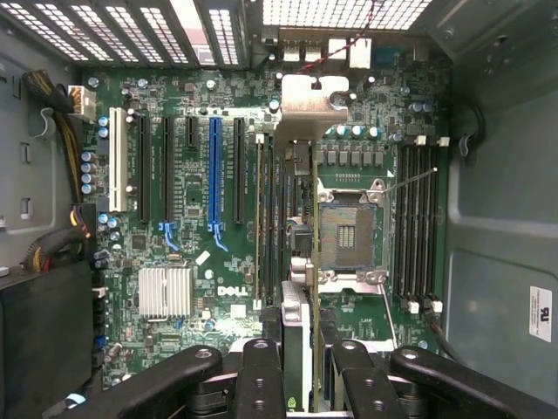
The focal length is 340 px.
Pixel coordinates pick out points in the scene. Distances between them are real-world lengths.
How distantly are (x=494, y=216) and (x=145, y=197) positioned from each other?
0.910 feet

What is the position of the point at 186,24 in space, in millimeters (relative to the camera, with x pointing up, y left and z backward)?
(122, 60, -220)

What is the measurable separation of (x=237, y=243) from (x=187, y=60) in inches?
6.20

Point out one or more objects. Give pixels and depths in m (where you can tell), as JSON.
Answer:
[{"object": "gpu", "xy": [300, 263]}, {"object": "CPU socket", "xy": [348, 230], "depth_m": 0.304}]

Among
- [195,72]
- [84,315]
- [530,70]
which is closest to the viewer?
[530,70]

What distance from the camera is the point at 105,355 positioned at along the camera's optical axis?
300 mm

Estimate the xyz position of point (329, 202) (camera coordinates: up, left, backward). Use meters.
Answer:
(0.010, -0.045, -0.302)

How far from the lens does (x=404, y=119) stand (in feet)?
0.996

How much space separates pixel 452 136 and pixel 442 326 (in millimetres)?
171

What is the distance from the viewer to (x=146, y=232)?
0.299m

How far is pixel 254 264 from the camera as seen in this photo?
303mm

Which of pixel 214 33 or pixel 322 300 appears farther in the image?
pixel 322 300

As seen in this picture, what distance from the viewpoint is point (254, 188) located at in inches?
11.81

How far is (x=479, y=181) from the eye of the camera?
26.8 centimetres

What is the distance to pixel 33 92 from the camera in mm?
228

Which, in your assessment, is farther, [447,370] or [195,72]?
[195,72]

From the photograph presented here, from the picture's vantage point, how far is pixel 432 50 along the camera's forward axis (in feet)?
0.930

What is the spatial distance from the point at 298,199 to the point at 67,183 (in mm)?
195
